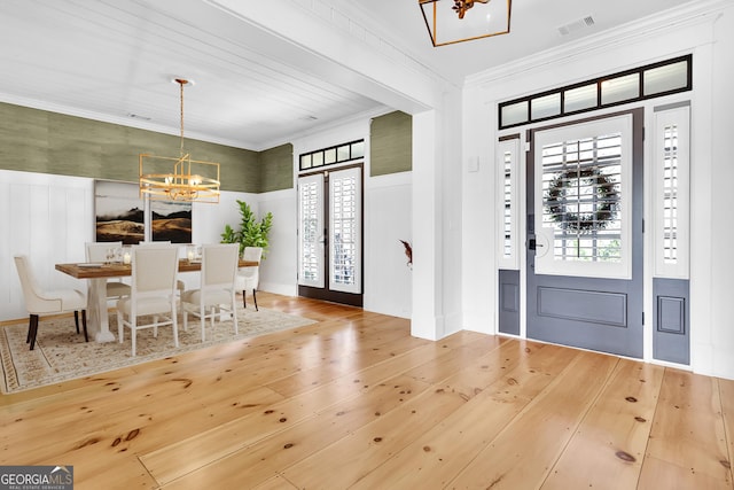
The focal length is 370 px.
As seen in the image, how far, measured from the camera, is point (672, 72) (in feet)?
10.7

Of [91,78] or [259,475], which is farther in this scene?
[91,78]

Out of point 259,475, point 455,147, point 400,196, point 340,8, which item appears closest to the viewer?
point 259,475

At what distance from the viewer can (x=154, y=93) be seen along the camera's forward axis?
4.99 m

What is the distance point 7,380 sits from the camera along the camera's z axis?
2943 millimetres

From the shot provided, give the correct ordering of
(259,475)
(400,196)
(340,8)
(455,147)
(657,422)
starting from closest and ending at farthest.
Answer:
(259,475), (657,422), (340,8), (455,147), (400,196)

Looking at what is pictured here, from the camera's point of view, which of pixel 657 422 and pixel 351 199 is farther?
pixel 351 199

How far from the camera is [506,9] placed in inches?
91.2

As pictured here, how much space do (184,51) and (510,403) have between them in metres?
4.47

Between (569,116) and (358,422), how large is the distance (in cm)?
355

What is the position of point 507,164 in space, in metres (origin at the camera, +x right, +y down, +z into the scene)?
(1.59, -0.91, 4.21)

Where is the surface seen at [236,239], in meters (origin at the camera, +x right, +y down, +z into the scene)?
(-2.58, -0.11, 7.36)

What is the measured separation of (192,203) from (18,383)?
14.5 feet

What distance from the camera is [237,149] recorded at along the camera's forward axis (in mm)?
7629

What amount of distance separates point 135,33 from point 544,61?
4.09 meters

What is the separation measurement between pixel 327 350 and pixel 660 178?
3.45 m

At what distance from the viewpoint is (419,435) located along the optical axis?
2141mm

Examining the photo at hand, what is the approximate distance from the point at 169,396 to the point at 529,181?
12.8ft

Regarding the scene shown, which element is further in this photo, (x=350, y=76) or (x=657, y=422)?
(x=350, y=76)

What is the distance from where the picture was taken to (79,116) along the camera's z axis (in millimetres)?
5625

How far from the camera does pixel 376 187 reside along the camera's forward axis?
5.66 meters

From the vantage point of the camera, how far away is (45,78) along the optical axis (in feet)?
14.8

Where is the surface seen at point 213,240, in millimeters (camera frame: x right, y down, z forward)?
(-2963, -89, 7184)
